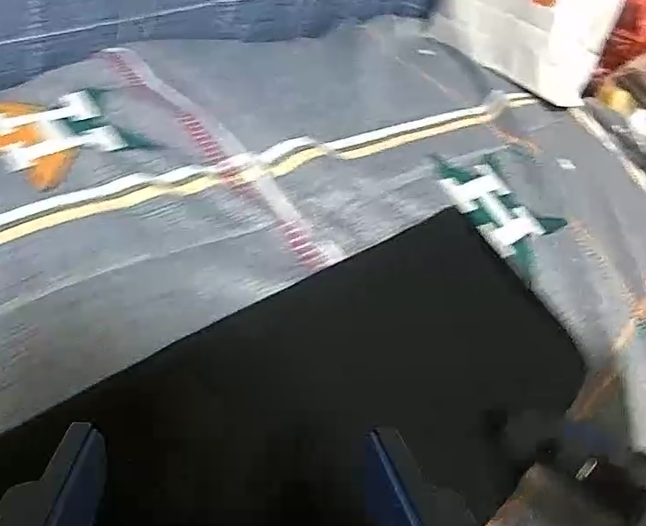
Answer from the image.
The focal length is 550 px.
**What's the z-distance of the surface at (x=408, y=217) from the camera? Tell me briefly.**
About 296 millimeters from the camera.

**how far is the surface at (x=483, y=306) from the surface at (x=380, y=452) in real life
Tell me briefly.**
Best guess: 162 millimeters.

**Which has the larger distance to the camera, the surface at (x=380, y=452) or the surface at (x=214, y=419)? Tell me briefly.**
The surface at (x=214, y=419) is further.

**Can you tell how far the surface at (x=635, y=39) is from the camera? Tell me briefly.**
It's 579 millimeters away.

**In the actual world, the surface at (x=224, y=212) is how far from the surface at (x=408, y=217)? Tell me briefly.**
Roughly 103 millimeters in a straight line.

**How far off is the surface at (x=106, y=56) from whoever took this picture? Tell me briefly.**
It's 328 millimeters away.

